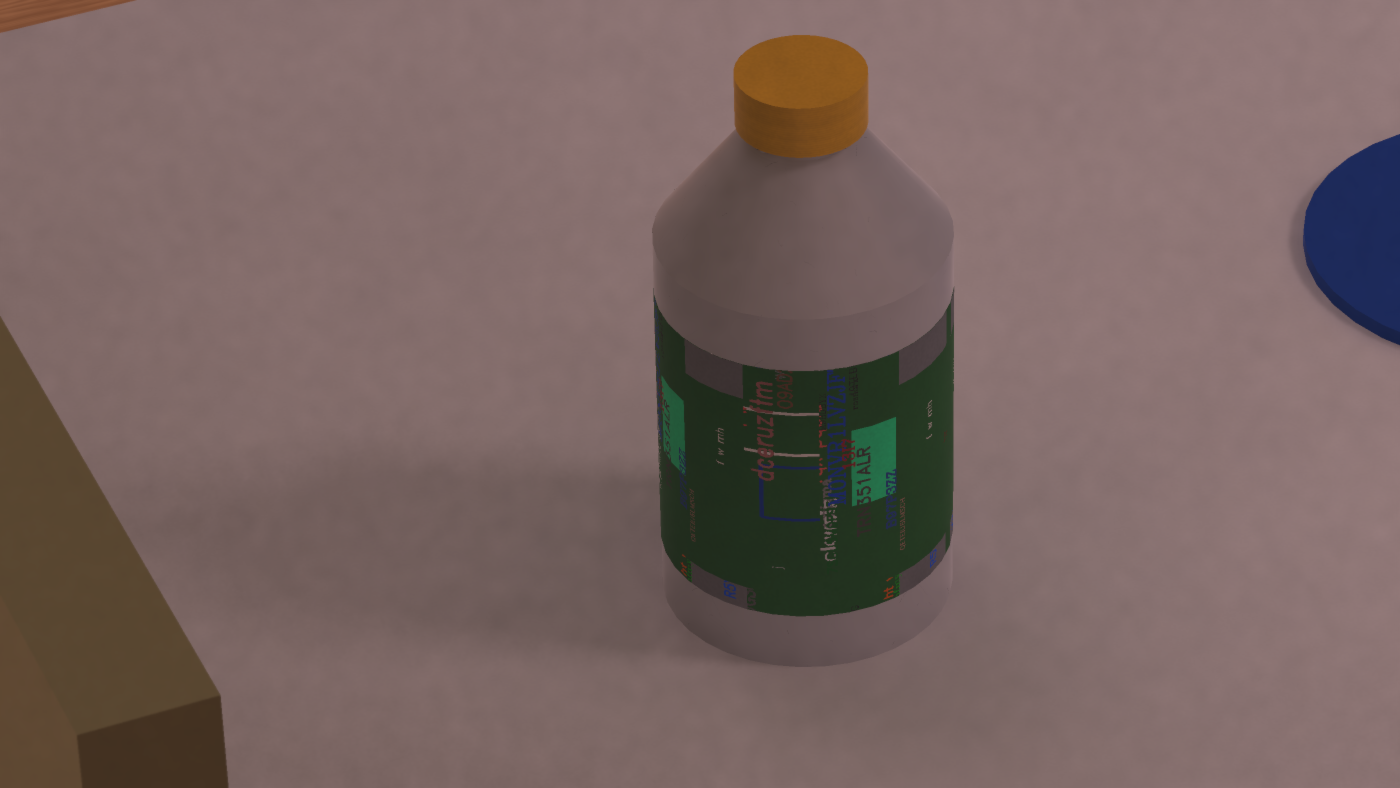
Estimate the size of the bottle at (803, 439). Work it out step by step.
Real size ~ 15.0 cm
Edges: (803, 35), (803, 666)
Apparent size = 666 - 35 = 631 px
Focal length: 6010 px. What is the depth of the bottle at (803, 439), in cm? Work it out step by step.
Depth = focal length * real size / apparent size = 6010 * 15.0 / 631 = 142.9 cm
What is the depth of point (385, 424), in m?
1.470
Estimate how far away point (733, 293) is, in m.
1.336
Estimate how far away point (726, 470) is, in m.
1.363
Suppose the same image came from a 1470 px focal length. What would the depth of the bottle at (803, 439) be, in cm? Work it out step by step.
Depth = focal length * real size / apparent size = 1470 * 15.0 / 631 = 34.9 cm
